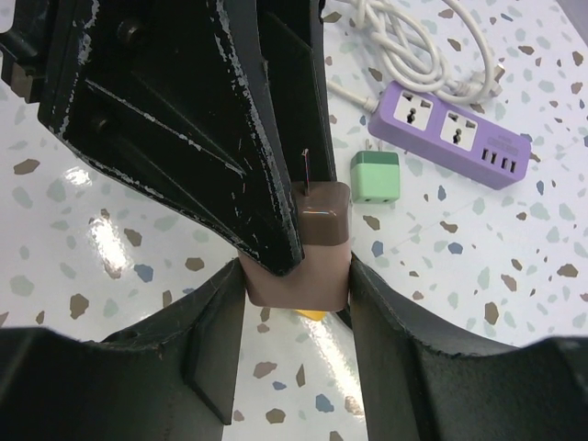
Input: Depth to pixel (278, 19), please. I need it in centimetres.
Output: Pixel (278, 19) sits about 12.1 centimetres away.
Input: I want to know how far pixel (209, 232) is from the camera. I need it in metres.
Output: I'd say 0.321 metres.
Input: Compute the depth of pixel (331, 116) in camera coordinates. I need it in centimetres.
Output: I'd estimate 36.2 centimetres.
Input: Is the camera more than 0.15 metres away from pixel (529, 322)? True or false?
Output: True
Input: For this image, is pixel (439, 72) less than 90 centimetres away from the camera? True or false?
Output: True
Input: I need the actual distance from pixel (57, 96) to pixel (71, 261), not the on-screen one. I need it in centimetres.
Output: It comes to 24.7 centimetres.
